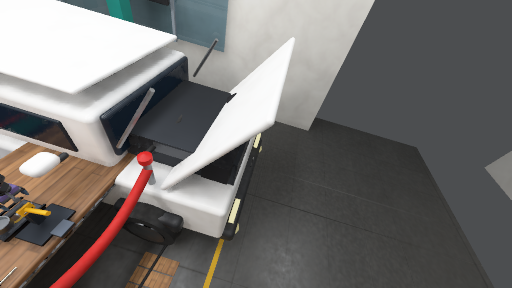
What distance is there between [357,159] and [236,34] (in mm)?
2937

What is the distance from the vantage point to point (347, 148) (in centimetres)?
374.0

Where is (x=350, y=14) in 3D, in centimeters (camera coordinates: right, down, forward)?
(121.7, -166.8, 254.9)

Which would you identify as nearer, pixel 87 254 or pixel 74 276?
pixel 74 276

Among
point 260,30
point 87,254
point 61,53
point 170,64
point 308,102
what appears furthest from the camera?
point 308,102

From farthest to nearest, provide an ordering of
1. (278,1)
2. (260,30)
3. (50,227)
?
(260,30) > (278,1) > (50,227)

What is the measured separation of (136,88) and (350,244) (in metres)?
2.857

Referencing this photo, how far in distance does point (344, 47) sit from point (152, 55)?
8.181 ft

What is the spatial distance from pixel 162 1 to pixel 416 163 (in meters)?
5.095

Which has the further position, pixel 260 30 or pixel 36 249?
pixel 260 30

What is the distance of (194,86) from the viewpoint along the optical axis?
7.426 feet

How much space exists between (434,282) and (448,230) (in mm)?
975

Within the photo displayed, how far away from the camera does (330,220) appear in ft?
8.538

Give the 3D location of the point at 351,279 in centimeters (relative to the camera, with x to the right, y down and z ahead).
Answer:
(103.8, 147.2, 215.1)

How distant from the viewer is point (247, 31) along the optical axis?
2.943m

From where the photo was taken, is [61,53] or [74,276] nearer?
[74,276]

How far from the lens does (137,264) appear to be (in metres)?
1.872

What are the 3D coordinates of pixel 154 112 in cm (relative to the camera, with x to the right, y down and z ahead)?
(-93.8, -29.1, 182.9)

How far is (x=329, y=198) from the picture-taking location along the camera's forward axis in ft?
9.342

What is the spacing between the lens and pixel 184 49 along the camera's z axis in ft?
10.945

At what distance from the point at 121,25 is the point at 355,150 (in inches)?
154.60

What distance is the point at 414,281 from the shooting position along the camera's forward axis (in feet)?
7.440

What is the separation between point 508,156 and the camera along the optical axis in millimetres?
3862
